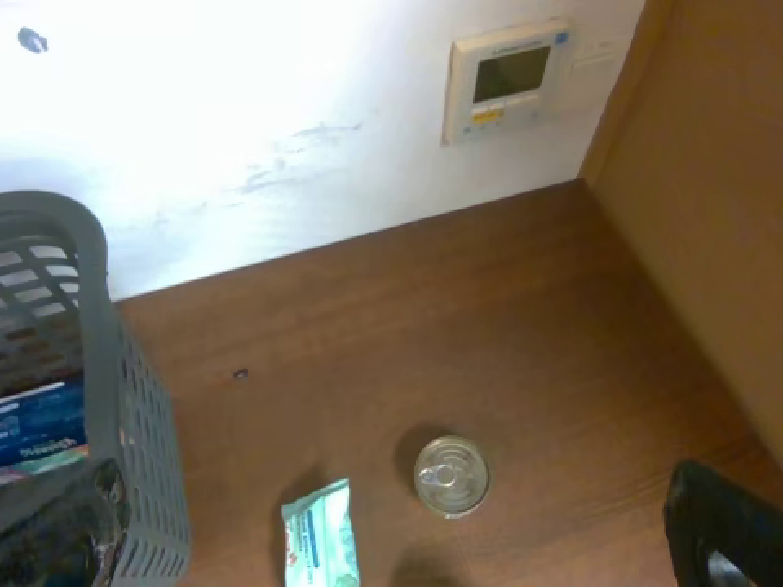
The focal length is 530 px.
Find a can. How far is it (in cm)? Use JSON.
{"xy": [451, 475], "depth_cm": 52.3}
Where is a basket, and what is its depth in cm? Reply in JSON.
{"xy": [46, 294], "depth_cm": 44.0}
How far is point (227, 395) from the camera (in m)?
0.595
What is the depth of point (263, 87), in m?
0.476
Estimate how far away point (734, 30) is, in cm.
48.3
